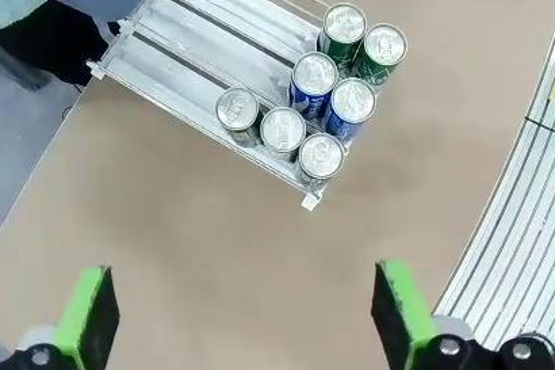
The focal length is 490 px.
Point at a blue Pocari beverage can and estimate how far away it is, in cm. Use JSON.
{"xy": [314, 75], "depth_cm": 54.4}
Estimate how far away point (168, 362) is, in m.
0.620
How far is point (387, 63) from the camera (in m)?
0.545
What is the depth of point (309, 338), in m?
0.618
